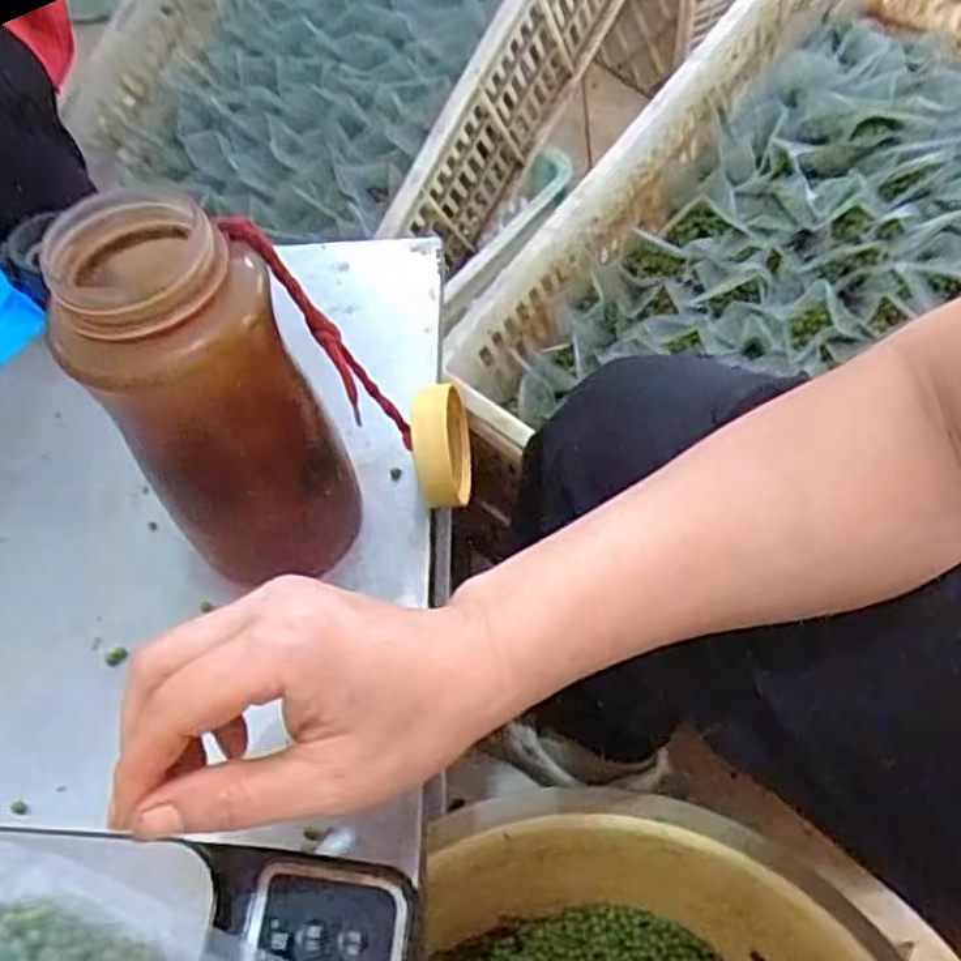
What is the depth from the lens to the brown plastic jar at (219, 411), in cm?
39.2
